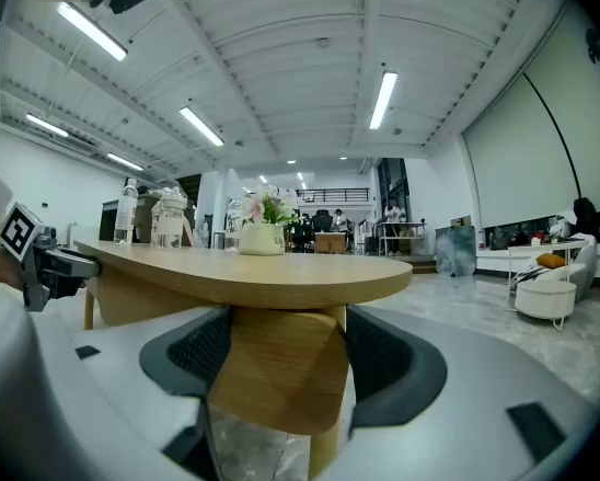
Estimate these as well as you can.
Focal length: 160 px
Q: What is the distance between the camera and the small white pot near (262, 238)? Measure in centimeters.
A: 38.1
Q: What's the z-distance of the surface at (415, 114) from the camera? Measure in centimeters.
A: 228.1
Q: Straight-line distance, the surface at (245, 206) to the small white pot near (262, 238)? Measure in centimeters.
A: 8.3
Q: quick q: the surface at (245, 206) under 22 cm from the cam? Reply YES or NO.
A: NO.
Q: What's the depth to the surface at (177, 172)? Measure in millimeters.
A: 4158
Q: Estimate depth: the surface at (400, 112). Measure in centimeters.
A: 230.8
